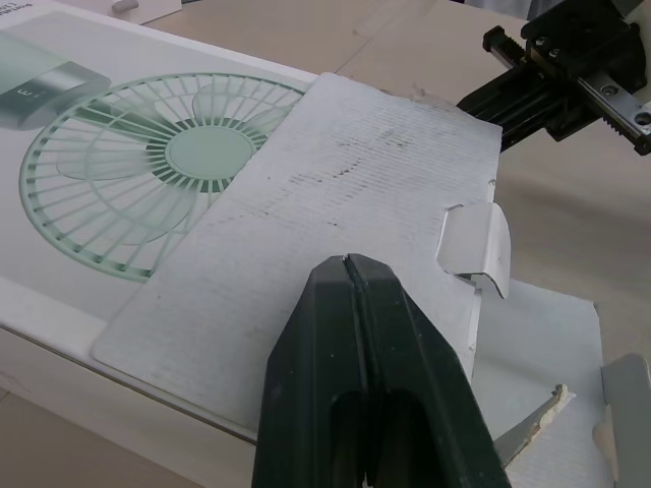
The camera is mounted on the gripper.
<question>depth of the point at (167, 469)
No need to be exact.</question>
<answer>5 in</answer>
